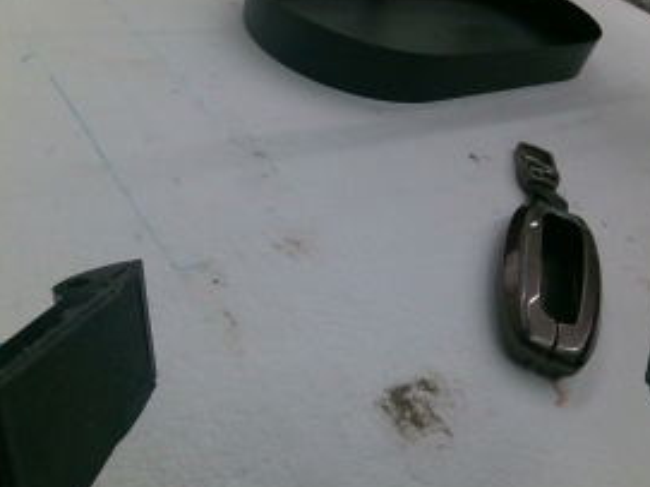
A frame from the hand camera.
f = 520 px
What is the distance between the camera and point (308, 257)? Measure in mm. No need to be exact. 196
Quick one: point (468, 466) or point (536, 41), which is farther out from the camera? point (536, 41)
how far away is point (399, 418) from point (476, 219)
Measure in mm. No need to be exact. 114
What is the distance between the camera and point (476, 219)? Measure in mm. No need to be exact. 238
